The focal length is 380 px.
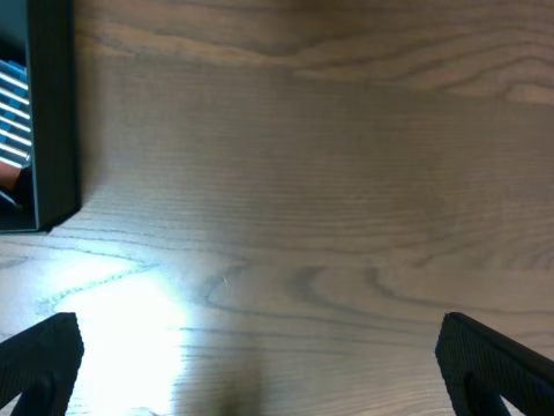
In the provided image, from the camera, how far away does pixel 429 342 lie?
42.1 centimetres

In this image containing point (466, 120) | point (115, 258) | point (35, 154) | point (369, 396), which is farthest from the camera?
point (369, 396)

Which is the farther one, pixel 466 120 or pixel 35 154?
pixel 466 120

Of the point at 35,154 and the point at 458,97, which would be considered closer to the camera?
the point at 35,154

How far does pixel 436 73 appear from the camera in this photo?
36.9 cm

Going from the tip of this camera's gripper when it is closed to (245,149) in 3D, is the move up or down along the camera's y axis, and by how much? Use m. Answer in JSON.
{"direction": "up", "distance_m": 0.088}

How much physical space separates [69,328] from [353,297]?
0.335 metres

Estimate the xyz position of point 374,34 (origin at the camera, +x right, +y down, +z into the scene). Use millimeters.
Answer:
(90, -160, 349)

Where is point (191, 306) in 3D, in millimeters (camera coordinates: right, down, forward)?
(-83, 95, 355)

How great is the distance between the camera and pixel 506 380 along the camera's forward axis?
0.238 feet

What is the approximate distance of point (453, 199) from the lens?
0.396 meters

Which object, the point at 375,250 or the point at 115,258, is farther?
the point at 375,250

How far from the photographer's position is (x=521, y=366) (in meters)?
0.070

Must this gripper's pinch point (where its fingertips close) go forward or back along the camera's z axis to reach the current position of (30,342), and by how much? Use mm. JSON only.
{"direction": "back", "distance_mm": 21}

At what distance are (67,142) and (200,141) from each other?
10.8cm

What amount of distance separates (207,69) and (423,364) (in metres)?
0.382

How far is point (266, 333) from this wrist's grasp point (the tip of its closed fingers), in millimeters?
297

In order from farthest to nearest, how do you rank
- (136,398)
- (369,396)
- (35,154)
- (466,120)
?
(369,396) → (466,120) → (136,398) → (35,154)

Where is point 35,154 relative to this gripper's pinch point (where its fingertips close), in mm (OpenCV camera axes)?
(-153, -70, 141)

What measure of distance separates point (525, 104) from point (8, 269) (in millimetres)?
523

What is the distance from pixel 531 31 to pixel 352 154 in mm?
220

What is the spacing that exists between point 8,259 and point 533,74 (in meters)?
0.533

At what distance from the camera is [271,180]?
35.2cm

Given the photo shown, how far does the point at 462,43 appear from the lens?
36.9 centimetres

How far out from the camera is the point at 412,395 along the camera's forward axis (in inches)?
16.86

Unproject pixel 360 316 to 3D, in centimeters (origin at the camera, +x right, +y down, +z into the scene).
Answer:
(8.7, 11.3, 39.6)

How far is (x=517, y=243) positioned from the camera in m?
0.423
